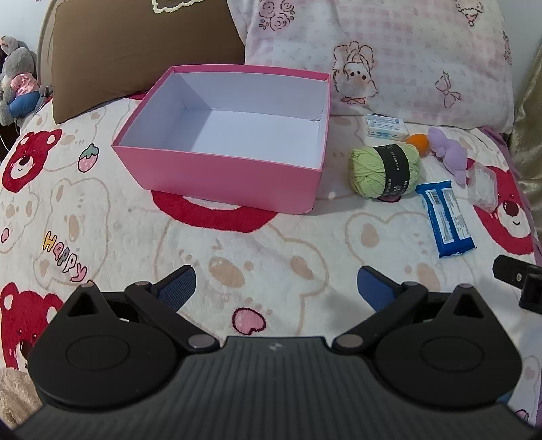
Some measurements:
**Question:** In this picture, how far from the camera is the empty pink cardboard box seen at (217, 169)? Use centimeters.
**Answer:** 29.7 centimeters.

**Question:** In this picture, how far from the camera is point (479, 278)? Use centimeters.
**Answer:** 28.3 centimeters.

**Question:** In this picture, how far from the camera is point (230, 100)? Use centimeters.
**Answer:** 44.0 centimeters.

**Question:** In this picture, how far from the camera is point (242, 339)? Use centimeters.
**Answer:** 6.1 centimeters.

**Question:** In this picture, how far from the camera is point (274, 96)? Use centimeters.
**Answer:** 41.6 centimeters.

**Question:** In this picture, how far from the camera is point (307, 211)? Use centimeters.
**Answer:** 34.3 centimeters.

